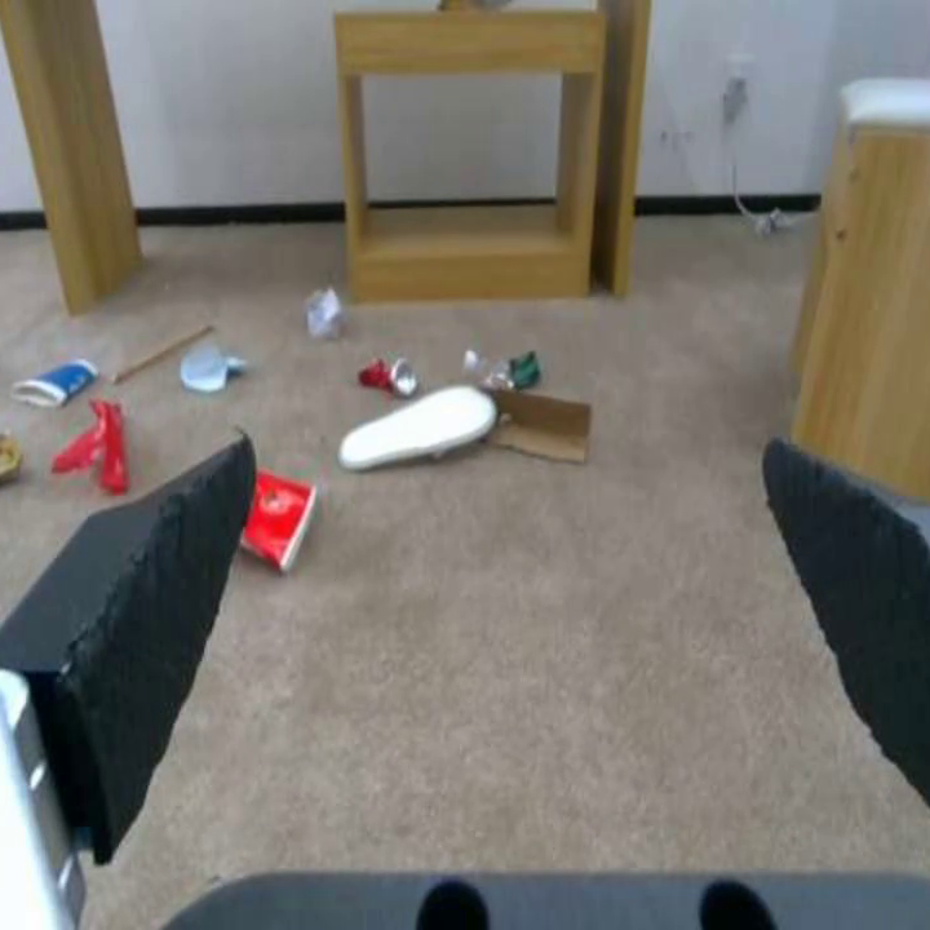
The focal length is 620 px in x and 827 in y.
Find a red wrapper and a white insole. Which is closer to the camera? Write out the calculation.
Red wrapper: pixel (280, 512), depth ≈ 84.4 cm
White insole: pixel (448, 417), depth ≈ 99.9 cm
Depths: 84.4 < 99.9
Closer to the camera: red wrapper
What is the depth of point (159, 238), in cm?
192.2
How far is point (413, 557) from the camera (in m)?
0.836
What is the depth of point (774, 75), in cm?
194.5
